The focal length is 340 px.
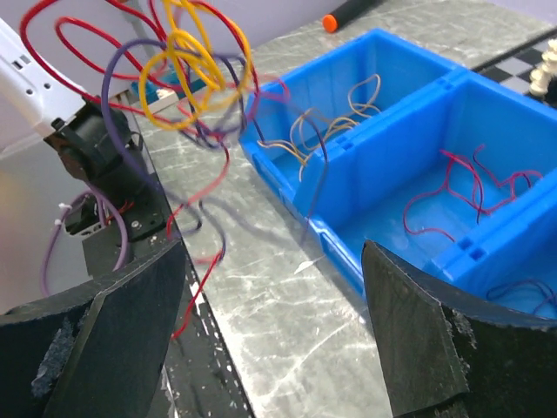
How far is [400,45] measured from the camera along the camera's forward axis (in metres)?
0.427

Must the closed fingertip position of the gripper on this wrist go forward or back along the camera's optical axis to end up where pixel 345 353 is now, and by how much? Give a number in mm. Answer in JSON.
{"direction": "forward", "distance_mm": 179}

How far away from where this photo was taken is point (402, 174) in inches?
16.36

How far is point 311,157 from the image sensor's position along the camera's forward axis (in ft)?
1.117

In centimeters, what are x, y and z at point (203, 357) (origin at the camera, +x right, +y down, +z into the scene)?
(-8.5, 15.5, 35.1)

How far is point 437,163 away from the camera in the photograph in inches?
17.32

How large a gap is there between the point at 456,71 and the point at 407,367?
1.221ft

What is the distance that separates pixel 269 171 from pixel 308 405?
25.1 centimetres

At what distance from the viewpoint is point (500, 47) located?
562 millimetres

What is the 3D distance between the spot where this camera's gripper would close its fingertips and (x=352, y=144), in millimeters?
217

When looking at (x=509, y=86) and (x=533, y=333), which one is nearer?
(x=533, y=333)

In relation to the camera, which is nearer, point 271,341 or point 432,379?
point 432,379

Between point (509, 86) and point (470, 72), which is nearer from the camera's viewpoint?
point (470, 72)

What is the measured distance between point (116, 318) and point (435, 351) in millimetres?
79

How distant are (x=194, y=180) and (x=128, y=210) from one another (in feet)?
0.334

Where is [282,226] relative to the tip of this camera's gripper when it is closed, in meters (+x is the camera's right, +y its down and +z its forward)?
(0.002, 0.006, 0.282)

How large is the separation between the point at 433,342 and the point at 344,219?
1.098ft

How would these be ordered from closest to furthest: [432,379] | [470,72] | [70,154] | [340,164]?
[432,379]
[340,164]
[470,72]
[70,154]

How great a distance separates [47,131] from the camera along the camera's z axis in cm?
38.1

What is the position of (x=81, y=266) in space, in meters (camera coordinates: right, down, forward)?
(-0.270, 0.078, 0.448)

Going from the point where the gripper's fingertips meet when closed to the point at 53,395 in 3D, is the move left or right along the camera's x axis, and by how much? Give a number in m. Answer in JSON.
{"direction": "left", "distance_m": 0.041}

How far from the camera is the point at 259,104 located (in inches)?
16.91

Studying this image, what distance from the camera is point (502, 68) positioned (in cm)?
50.0

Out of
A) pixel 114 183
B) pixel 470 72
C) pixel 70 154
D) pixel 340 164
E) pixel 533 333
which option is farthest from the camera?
pixel 114 183

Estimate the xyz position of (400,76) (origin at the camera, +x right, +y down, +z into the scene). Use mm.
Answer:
(153, -174, 452)

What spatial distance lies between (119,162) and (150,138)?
153 millimetres

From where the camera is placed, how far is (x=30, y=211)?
0.534 m
